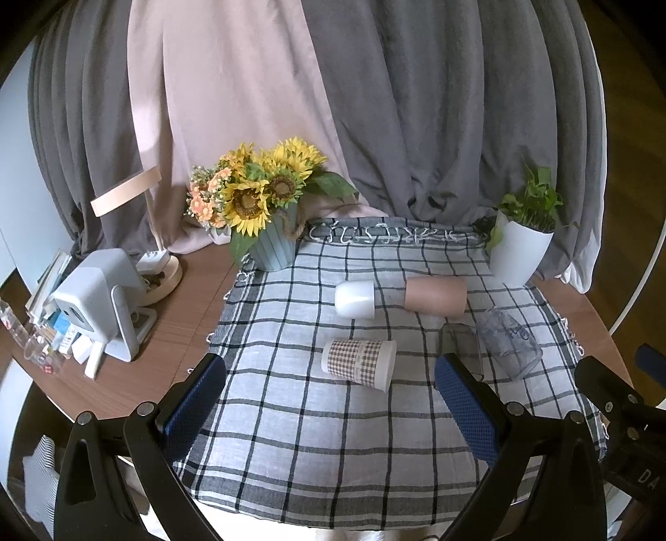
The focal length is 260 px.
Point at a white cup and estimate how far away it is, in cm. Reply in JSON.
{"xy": [354, 297], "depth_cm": 41.0}
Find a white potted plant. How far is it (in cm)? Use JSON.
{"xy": [525, 222], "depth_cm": 41.4}
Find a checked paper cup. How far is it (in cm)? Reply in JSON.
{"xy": [361, 361], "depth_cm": 31.5}
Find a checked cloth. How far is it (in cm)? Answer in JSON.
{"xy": [294, 444], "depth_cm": 28.2}
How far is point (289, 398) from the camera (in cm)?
33.5
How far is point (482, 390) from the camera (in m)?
0.074
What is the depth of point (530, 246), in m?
0.397
